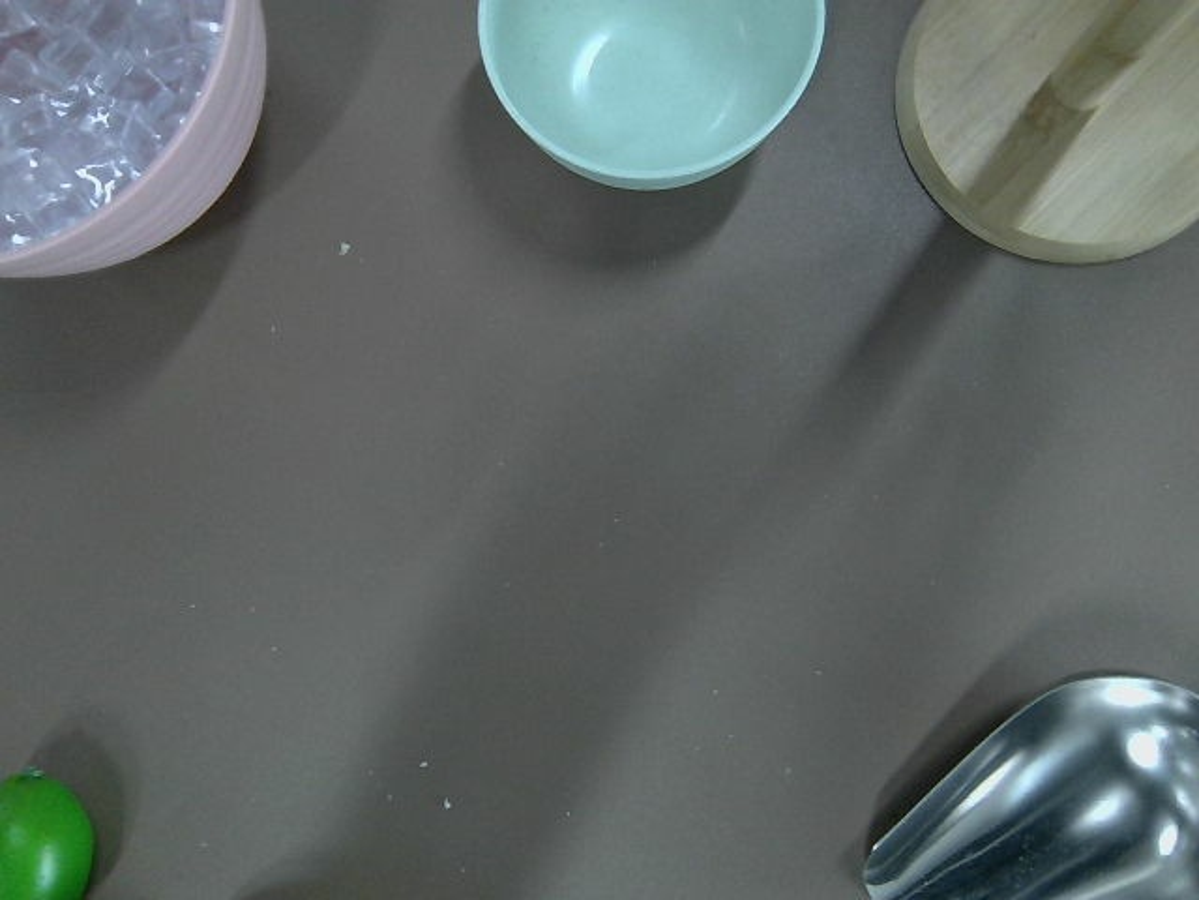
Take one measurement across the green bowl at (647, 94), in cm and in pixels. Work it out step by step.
Real size ≈ 11.6 cm
Edge pixels: (497, 94), (800, 94)
Size in the image = 800 − 497 = 303 px
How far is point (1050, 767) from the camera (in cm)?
33.2
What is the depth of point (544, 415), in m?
0.378
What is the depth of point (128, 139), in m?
0.347
